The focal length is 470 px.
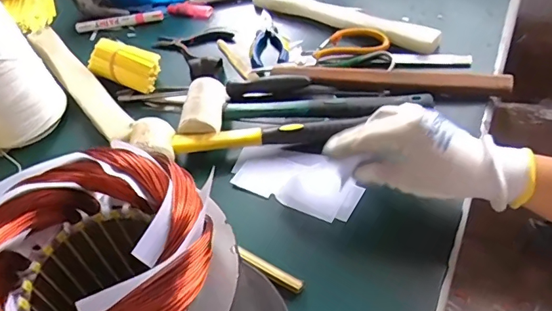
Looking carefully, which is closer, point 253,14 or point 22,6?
point 253,14

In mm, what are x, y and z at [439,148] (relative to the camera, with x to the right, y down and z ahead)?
(137, -6, 395)

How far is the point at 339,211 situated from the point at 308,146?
0.090 meters

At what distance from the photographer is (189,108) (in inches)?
21.24

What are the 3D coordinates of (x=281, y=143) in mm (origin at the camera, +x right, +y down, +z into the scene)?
(6, -13, 527)

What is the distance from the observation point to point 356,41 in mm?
645

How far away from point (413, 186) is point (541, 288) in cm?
99.8

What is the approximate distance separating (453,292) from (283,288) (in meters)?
0.936

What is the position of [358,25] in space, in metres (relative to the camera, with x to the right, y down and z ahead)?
(0.115, -0.182, 0.666)

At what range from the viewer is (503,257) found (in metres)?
1.218

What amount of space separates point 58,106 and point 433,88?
0.480 m

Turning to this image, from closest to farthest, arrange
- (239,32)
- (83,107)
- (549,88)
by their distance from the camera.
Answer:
(83,107) < (239,32) < (549,88)

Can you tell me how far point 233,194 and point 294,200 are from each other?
0.064 m

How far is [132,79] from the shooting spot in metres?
0.624

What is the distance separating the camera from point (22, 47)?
1.894 ft

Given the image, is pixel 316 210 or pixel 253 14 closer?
pixel 316 210

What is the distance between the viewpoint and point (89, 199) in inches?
11.90

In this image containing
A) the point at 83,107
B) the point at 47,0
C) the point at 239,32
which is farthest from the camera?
the point at 47,0

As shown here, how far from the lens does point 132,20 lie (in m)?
0.778

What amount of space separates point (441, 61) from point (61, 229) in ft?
1.626

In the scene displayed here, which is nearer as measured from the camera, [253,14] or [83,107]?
[83,107]

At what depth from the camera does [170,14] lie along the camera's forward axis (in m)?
0.796

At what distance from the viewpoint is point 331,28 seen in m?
0.709
